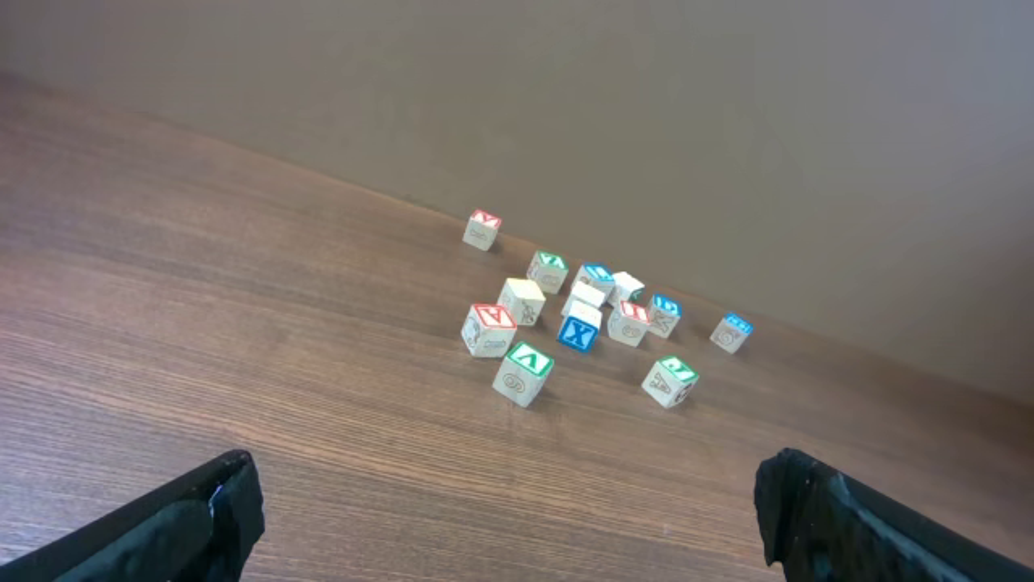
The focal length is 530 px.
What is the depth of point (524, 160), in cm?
58.9
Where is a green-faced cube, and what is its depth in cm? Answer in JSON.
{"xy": [525, 369], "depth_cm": 37.3}
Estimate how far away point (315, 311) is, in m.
0.388
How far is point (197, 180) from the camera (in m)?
0.484
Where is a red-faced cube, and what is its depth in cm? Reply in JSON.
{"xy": [630, 317], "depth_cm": 50.0}
